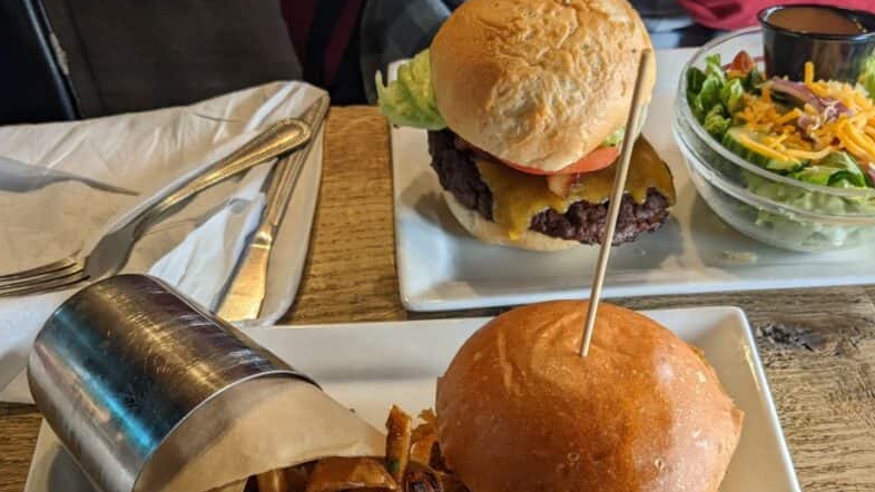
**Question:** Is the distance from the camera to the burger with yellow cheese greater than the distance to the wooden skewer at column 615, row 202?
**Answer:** yes

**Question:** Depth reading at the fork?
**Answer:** 62.7 cm

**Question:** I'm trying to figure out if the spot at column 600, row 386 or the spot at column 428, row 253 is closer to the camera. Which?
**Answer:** the spot at column 600, row 386

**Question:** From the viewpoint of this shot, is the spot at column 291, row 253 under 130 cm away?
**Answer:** yes

